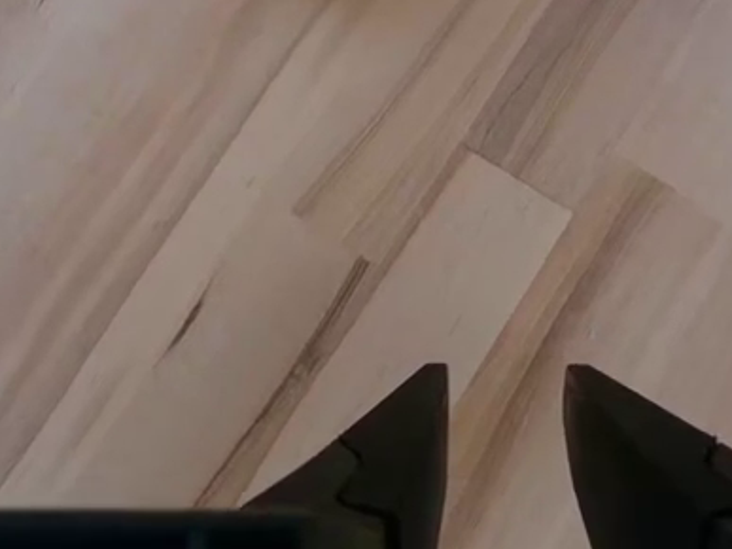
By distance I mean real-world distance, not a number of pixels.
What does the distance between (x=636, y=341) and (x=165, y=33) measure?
0.643 ft

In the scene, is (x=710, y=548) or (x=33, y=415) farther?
(x=33, y=415)

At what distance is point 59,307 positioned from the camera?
222 millimetres

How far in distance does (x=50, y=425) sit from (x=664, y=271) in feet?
0.696

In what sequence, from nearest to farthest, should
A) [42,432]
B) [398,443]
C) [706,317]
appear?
1. [398,443]
2. [706,317]
3. [42,432]

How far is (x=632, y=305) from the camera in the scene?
0.196 metres

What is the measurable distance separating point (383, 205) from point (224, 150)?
58 millimetres

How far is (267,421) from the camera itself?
8.20 inches

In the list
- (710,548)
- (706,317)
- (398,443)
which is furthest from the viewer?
(706,317)

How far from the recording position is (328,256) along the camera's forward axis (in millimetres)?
212

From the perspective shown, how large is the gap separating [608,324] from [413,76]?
0.109 meters

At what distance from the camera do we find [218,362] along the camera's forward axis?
8.38 inches

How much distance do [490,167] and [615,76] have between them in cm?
5.5

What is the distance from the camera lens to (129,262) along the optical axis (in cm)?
22.1

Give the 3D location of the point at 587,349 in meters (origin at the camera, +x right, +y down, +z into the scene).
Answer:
(0.074, 0.025, 0.197)

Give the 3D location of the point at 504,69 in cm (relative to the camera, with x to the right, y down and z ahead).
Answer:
(4.9, -7.2, 21.2)

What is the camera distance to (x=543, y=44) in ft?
0.693

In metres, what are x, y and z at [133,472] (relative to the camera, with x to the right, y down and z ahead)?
(-0.075, 0.065, 0.212)

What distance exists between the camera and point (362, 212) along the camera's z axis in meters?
0.213

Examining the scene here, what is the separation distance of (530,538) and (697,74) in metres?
0.170

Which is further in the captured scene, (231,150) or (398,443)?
(231,150)

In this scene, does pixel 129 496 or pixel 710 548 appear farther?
pixel 129 496

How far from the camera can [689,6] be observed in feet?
0.676
